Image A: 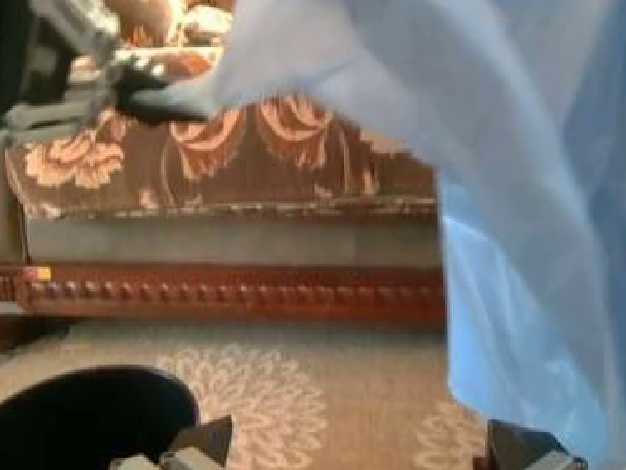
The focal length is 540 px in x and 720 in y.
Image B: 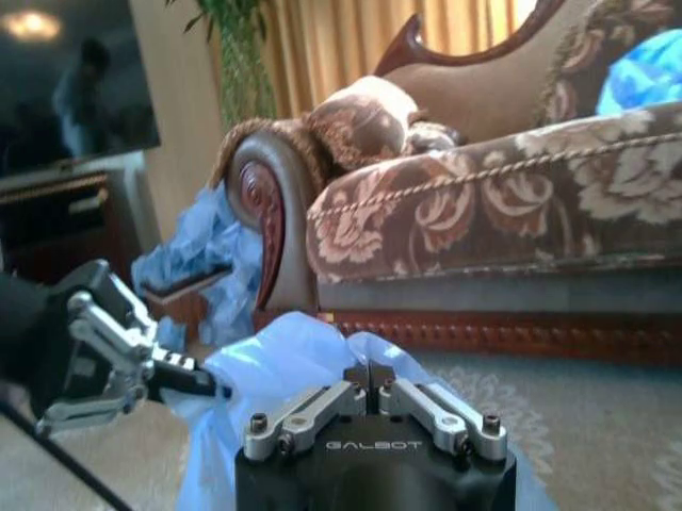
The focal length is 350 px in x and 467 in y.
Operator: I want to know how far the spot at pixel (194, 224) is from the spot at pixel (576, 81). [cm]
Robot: 150.2
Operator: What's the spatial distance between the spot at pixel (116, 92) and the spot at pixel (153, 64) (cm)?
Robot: 34.9
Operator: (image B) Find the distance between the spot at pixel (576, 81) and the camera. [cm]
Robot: 113.1
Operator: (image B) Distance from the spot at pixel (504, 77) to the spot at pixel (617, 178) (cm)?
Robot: 95.5
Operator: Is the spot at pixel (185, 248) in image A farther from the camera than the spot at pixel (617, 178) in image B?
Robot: Yes
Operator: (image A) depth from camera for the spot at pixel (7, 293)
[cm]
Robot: 110.5
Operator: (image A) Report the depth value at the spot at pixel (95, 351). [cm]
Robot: 117.0
